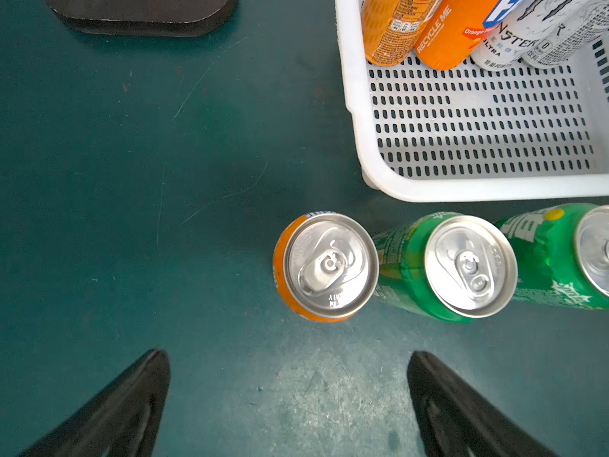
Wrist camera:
Still short of the green can near x=585, y=248 after the jaws advance 5 inches straight ahead?
Answer: no
If I'm the end effector, what's the offset to the white basket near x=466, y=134 from my fingertips in inches? A rough figure will do. Write numbers in words.
Answer: right by eight inches, up by two inches and forward by nine inches
Find the left/right offset of the green can near x=585, y=248 relative to the tips of the gripper. Report lengths in inches. A rough figure will do. Write numbers in words.
Answer: right by seven inches
